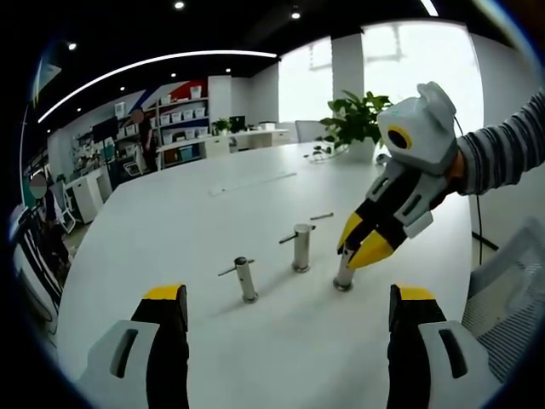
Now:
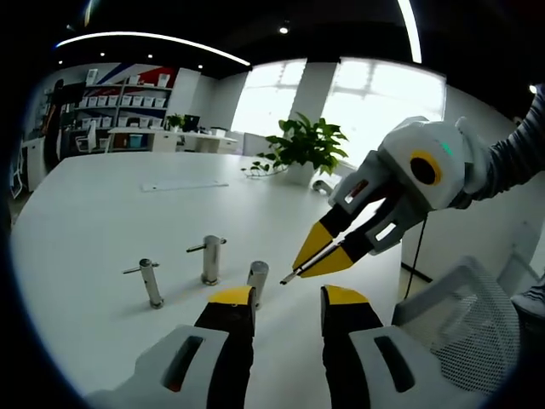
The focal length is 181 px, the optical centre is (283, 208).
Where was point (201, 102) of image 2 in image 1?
[241, 102]
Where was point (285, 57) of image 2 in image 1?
[309, 40]
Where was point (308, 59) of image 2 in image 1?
[331, 36]
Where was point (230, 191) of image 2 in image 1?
[299, 179]
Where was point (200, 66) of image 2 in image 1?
[228, 70]
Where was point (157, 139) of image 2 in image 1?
[208, 146]
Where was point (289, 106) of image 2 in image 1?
[330, 85]
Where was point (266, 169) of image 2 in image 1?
[328, 151]
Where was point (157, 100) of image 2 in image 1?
[197, 111]
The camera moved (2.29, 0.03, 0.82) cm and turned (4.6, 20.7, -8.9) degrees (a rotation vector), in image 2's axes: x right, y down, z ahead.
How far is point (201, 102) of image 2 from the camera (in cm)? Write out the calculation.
Same point in image 1: (241, 102)
Lens distortion: too large to triangulate
Depth by eye ≈ 449.4 cm
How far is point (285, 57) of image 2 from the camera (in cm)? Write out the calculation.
Same point in image 1: (309, 40)
Lens distortion: too large to triangulate
Depth by eye ≈ 303.6 cm
